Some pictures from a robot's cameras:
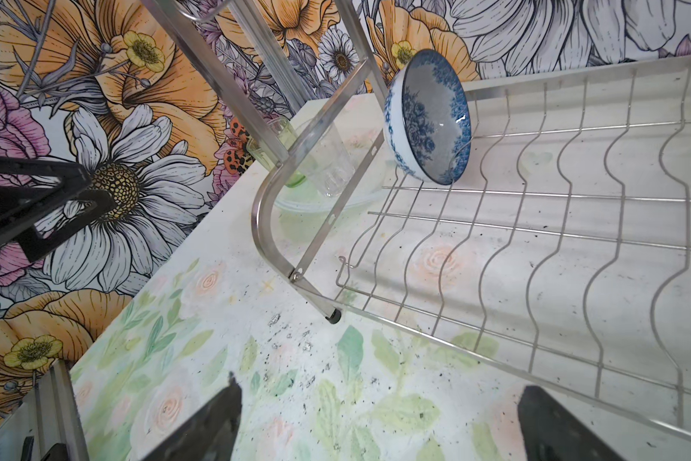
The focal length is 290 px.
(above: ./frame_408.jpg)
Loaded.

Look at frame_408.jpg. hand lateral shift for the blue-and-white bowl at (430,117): right: 6.2 centimeters
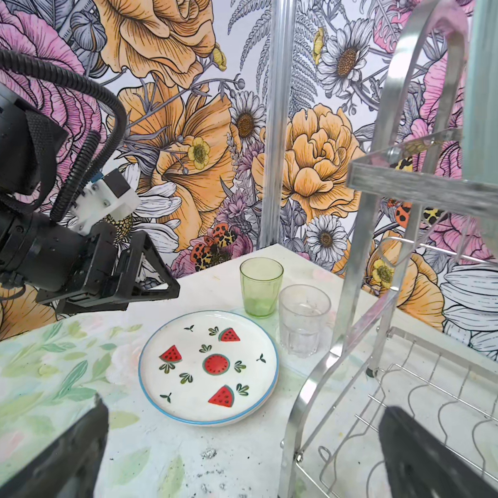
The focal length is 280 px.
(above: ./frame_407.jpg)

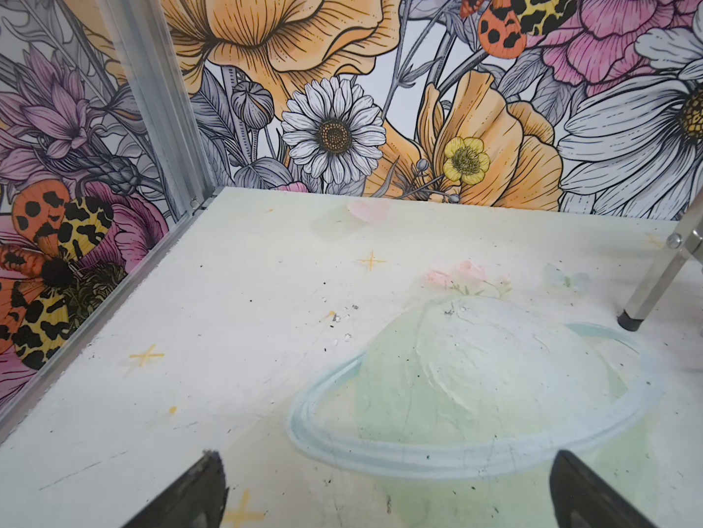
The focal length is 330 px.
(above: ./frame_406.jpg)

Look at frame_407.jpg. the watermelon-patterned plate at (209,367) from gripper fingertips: 34.3 centimeters
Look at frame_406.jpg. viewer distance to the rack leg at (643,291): 26.4 centimeters
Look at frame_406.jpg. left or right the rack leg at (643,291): right
